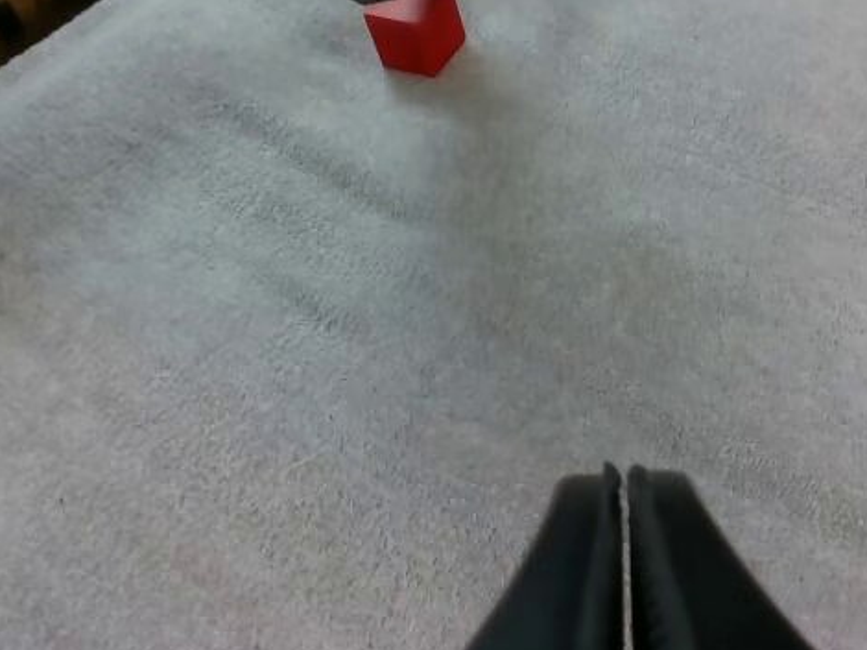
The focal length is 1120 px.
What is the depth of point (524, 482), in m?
0.466
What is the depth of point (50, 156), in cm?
66.4
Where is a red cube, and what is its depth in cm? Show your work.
Location: (415, 28)
Endpoints: (374, 43), (458, 10)
Span in pixels = √((458 − 374)² + (43 − 10)²) = 90 px
Physical span ≈ 5.3 cm
Depth = focal length × physical span / span in pixels = 1120 × 5.3 / 90 = 66.0 cm
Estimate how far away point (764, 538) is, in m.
0.434
